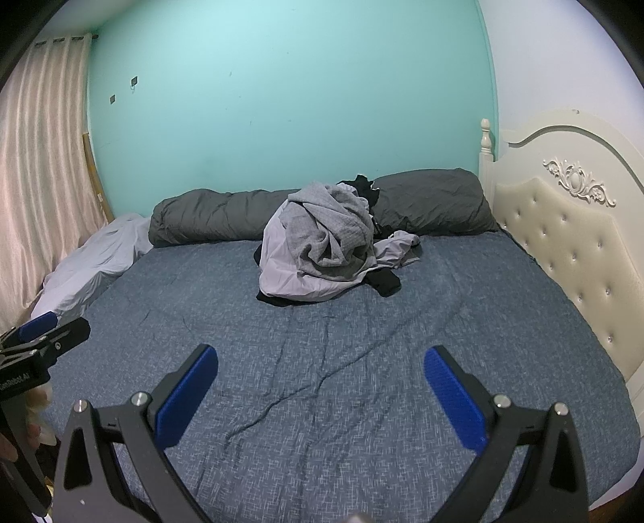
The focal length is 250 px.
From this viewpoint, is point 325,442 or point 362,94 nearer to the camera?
point 325,442

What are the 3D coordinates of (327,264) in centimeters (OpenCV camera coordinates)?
(1.8, -3.9, 73.3)

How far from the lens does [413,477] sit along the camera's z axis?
0.977ft

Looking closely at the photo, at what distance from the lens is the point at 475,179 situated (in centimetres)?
91.2

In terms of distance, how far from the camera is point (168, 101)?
101.0 cm

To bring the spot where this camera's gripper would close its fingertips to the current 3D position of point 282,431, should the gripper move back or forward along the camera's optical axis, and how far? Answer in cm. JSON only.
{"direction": "forward", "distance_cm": 28.6}

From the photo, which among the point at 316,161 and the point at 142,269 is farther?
the point at 316,161

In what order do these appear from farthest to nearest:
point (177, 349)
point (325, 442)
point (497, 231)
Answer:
point (497, 231)
point (177, 349)
point (325, 442)

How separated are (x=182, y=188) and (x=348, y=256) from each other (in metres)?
1.236

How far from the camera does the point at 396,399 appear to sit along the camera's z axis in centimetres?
45.2

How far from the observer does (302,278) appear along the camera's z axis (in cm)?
74.7

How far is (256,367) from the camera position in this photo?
551 millimetres

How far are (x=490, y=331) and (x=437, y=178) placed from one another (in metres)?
0.743

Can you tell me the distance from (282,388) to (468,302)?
0.576m

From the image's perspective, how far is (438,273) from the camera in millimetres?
801

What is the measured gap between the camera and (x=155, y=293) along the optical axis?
33.22 inches

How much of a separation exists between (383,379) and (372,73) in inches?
51.83

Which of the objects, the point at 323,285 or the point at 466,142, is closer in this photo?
the point at 323,285

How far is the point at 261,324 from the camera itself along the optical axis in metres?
0.681

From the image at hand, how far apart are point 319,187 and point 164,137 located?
1189mm

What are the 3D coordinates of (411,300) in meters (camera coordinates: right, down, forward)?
(0.272, 0.068, 0.709)

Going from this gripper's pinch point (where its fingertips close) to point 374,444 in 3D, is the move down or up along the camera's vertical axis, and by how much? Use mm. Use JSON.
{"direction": "down", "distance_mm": 269}

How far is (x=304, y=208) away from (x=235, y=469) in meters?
0.766

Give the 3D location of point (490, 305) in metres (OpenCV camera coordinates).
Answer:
(0.510, 0.082, 0.619)

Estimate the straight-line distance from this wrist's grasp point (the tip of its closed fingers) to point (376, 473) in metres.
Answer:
0.367

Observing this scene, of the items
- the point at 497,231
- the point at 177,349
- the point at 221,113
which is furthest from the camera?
the point at 221,113

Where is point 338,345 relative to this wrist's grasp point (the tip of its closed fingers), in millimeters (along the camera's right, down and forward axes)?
(42, 131, 466)
